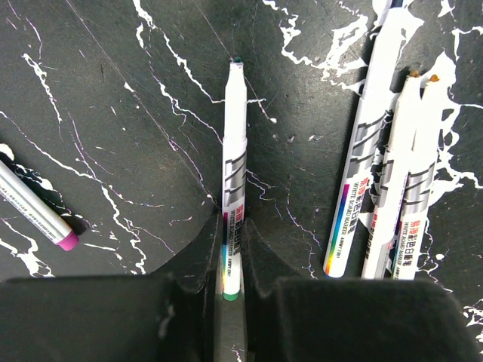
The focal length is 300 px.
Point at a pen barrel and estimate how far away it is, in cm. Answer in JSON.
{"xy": [13, 190], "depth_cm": 13.5}
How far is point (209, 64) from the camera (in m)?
0.11
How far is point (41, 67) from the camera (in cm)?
11.3
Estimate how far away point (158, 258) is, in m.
0.17
